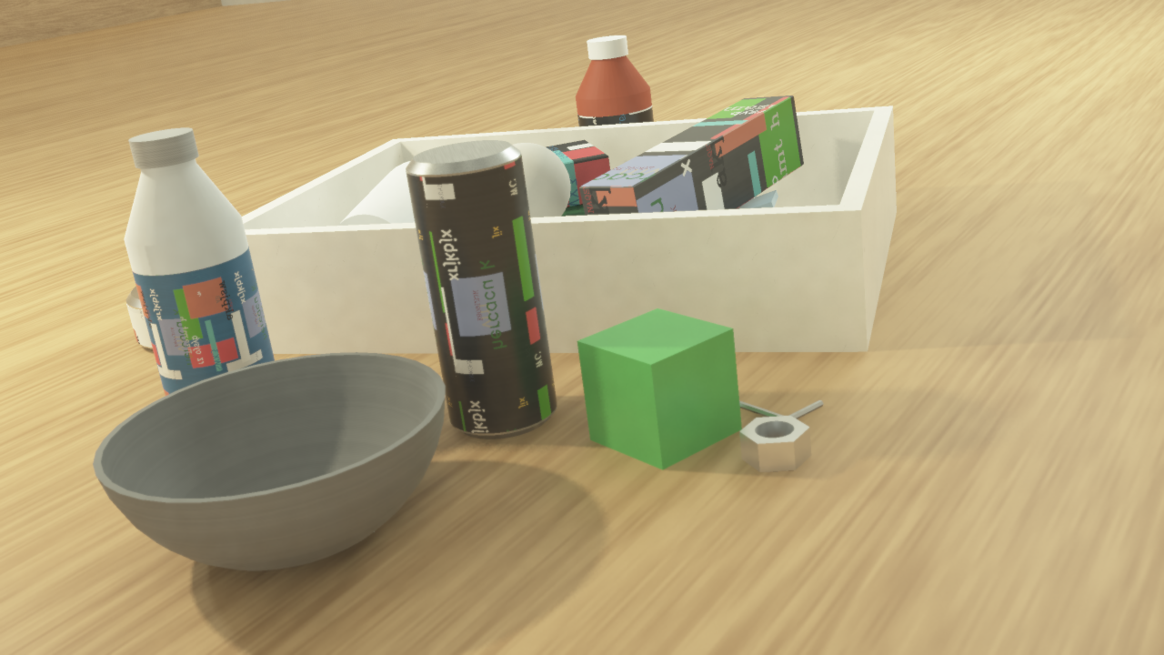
- lens-to-spot at pixel [294, 135] distance: 1484mm
- the bowl at [274, 449] distance from lens: 545mm
- the cube at [660, 387] depth (from camera): 505mm
- the spot at pixel [868, 326] z-depth: 620mm
- closest to lens, the spot at pixel [1098, 104] or the bottle at [191, 267]: the bottle at [191, 267]
